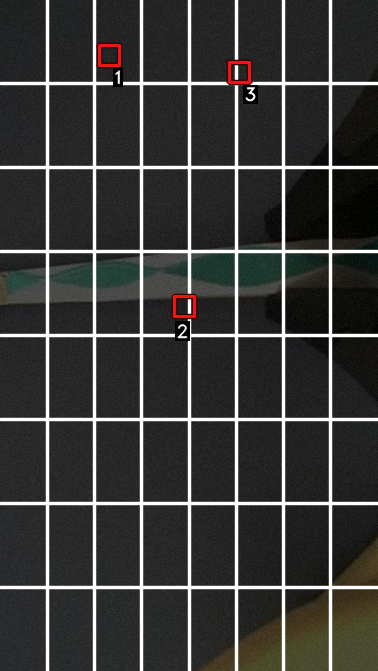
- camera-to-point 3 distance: 96 millimetres.
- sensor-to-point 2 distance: 101 millimetres.
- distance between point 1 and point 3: 26 millimetres.
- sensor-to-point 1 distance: 97 millimetres.
